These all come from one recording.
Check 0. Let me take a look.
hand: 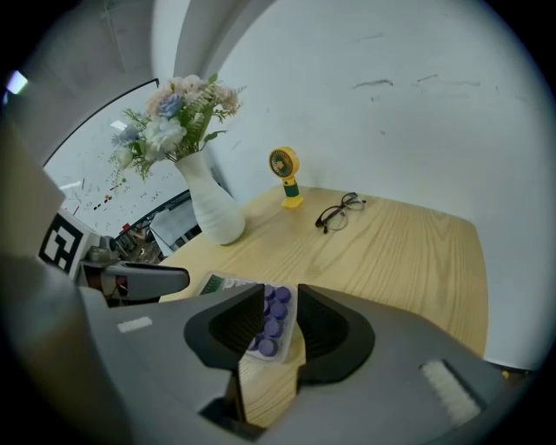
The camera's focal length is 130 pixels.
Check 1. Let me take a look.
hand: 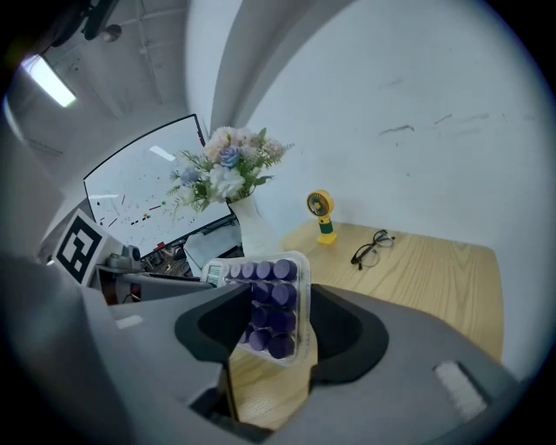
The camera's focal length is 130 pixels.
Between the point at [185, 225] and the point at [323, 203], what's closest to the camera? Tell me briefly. The point at [323, 203].
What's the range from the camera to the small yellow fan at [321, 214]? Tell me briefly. Its depth is about 13.5 in.
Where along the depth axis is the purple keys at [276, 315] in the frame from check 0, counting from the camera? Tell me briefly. 4.5 in from the camera.
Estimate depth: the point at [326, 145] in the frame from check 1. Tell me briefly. Depth: 13.6 in.
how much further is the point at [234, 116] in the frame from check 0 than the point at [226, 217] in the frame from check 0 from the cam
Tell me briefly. The point at [234, 116] in the frame from check 0 sits 8.7 in further back.
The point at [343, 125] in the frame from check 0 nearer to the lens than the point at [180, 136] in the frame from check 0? no
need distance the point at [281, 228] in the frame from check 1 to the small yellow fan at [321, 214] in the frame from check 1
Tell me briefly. It's about 21.4 in.
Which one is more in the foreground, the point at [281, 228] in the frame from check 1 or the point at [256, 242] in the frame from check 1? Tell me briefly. It's the point at [256, 242] in the frame from check 1.
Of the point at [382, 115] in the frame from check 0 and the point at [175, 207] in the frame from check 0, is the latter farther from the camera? yes
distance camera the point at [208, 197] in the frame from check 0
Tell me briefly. Depth: 8.9 in.
